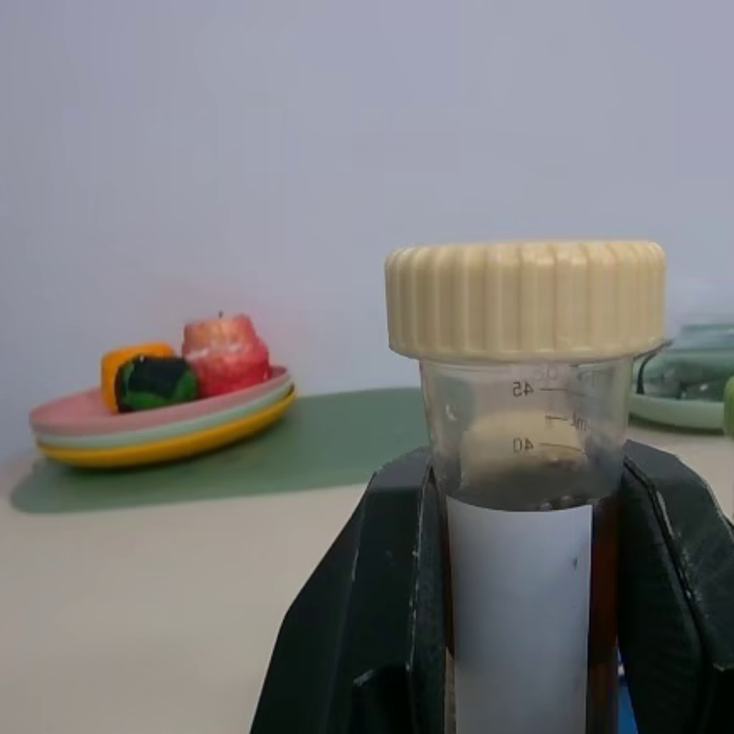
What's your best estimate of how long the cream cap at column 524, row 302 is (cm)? 3.1
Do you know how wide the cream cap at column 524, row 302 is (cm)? 1.2
